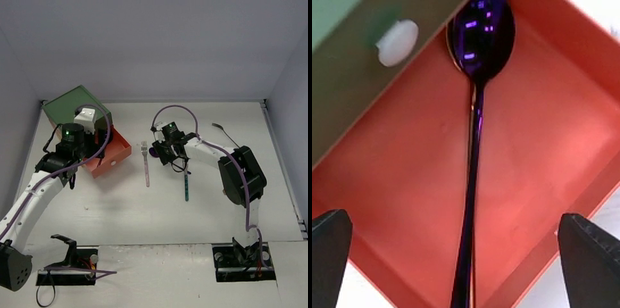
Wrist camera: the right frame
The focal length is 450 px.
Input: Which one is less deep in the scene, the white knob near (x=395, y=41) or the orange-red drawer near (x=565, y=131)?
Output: The white knob is closer to the camera.
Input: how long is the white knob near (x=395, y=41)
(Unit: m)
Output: Around 0.022 meters, longest side.
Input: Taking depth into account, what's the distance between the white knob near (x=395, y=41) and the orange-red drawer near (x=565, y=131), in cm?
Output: Straight line: 15.0 centimeters.
